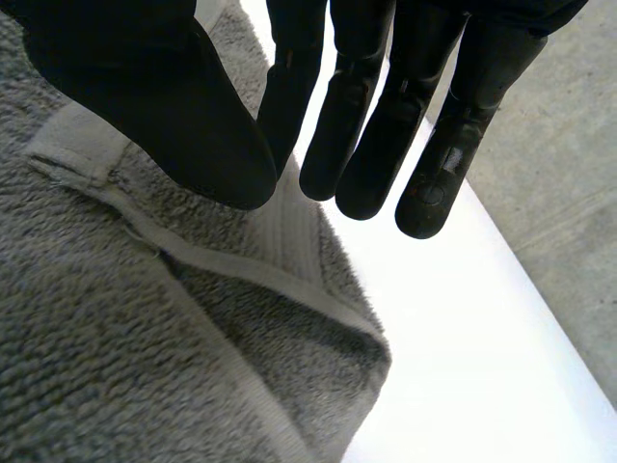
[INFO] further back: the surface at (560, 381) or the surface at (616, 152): the surface at (616, 152)
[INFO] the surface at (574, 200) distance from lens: 0.51 meters
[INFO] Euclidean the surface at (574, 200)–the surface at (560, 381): 0.25 meters
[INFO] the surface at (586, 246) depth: 0.49 meters
